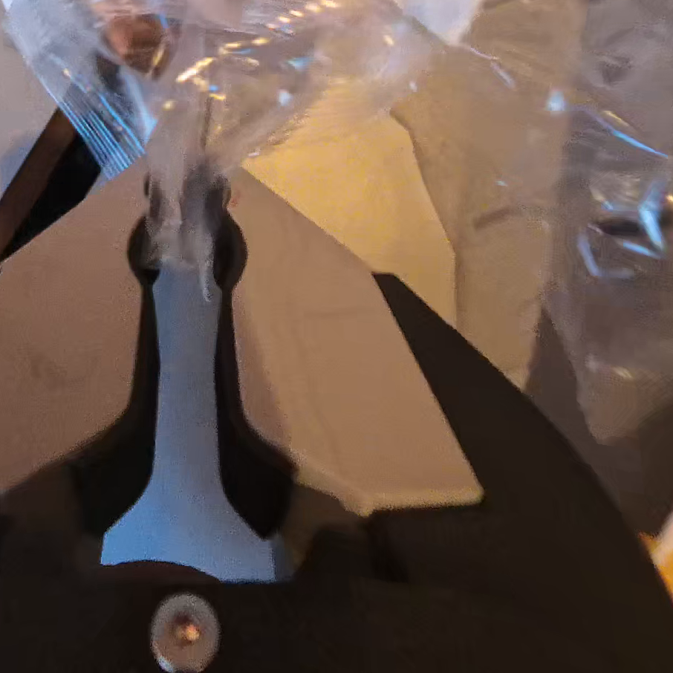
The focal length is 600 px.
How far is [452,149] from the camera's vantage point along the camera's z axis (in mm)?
173

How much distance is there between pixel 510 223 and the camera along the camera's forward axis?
0.181m

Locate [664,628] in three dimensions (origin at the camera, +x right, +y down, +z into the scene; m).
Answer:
(0.027, 0.024, 0.069)

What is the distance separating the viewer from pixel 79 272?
0.087 meters

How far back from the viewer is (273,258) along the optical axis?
0.098m

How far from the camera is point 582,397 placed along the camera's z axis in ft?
0.646

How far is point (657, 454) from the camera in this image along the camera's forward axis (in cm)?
20.2

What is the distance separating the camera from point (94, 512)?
0.073 meters

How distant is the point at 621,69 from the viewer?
173 mm

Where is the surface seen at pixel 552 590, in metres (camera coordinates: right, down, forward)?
(0.018, 0.022, 0.069)

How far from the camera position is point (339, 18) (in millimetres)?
109
